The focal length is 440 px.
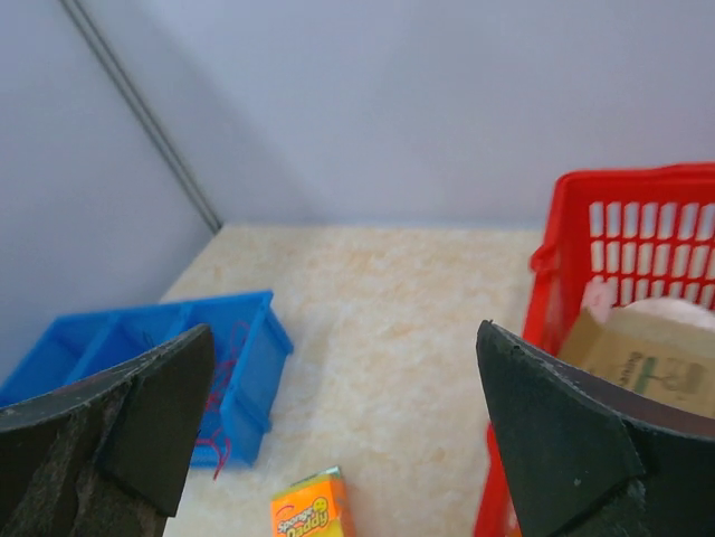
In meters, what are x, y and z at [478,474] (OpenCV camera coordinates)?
(0.140, 0.233, 0.500)

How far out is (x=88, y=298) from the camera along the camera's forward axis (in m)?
0.868

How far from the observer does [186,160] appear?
1010mm

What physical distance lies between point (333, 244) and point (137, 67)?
52.5cm

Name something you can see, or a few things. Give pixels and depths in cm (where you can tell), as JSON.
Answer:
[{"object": "red strand", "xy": [219, 377]}, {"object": "tray", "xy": [145, 336], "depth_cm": 77.3}]

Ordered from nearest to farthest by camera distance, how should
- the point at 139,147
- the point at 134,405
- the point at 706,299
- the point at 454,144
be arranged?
the point at 134,405
the point at 706,299
the point at 454,144
the point at 139,147

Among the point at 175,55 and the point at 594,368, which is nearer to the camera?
the point at 594,368

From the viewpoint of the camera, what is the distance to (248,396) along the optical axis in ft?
1.920

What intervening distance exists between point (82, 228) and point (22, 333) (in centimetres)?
21.7

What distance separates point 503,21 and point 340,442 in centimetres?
59.6

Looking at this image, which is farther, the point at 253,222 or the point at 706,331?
the point at 253,222

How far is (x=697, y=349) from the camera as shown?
1.192ft

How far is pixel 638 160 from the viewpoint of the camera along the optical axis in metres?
0.628

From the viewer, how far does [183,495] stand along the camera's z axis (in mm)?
594

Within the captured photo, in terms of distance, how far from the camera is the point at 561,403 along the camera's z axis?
0.294 feet

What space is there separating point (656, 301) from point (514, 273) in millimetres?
248

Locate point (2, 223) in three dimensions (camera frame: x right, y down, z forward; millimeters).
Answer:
(-601, -83, 733)

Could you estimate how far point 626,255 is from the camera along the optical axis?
515 millimetres
